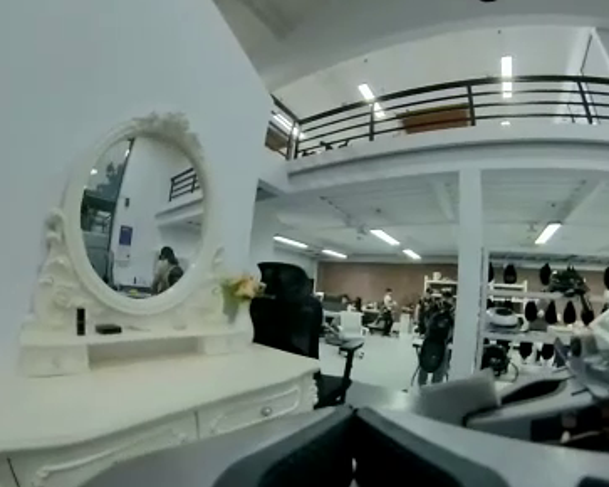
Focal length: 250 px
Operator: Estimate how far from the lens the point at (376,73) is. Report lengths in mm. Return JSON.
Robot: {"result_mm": 4029}
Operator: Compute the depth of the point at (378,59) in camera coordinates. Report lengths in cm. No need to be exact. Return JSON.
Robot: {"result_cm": 383}
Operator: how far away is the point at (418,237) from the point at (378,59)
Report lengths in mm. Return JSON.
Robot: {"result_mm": 3552}
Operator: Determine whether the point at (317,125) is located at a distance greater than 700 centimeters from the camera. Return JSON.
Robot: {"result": false}
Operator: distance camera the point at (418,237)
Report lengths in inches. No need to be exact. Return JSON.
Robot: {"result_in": 199}
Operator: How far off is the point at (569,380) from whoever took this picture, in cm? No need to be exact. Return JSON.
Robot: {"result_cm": 11}
